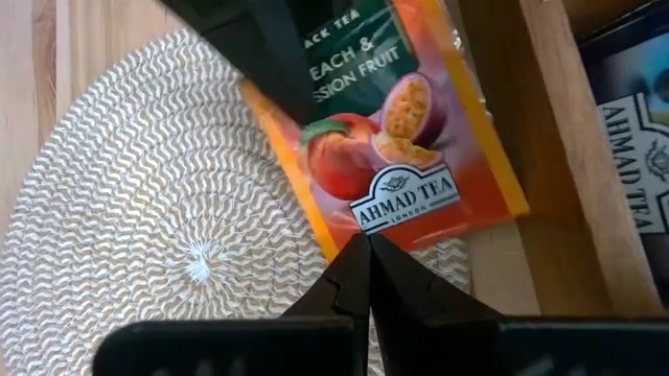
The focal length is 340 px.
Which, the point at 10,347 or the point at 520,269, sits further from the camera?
the point at 10,347

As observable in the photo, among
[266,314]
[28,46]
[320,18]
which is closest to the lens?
[320,18]

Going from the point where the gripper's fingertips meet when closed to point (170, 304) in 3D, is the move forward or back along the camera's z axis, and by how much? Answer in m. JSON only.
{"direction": "forward", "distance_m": 0.020}

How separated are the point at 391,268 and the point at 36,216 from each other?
165 millimetres

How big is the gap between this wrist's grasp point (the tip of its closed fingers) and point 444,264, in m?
0.025

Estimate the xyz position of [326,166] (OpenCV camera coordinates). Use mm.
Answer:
(-4, -7, 107)

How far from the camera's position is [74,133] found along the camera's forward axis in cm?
15.4

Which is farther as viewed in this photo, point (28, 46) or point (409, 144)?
point (28, 46)

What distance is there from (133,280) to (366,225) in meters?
0.098

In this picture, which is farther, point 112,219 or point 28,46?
point 28,46

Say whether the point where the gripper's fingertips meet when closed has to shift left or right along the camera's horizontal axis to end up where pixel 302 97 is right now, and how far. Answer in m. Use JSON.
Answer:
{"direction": "left", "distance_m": 0.021}

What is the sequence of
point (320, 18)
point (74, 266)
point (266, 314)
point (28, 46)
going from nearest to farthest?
point (320, 18)
point (266, 314)
point (74, 266)
point (28, 46)

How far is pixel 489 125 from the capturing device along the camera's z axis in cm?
9.5

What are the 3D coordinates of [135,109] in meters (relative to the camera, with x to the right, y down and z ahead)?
(-0.090, -0.035, 0.149)

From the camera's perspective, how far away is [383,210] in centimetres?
10.5

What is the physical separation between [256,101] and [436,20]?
0.059 metres

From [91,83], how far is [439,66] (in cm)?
16.2

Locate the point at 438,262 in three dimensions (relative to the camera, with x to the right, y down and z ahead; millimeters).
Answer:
(33, 25, 112)

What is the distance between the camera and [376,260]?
8.6 cm

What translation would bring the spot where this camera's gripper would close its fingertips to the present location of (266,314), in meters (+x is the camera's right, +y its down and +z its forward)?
(-0.037, 0.027, 0.012)

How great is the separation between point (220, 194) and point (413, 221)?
75 mm

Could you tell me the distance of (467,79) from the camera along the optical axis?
0.094 meters

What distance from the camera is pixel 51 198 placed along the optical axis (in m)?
0.150

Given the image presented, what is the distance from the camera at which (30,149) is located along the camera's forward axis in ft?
0.533

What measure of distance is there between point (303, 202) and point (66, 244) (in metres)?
0.114

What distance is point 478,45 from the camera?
0.123 m

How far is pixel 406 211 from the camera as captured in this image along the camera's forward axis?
103 millimetres
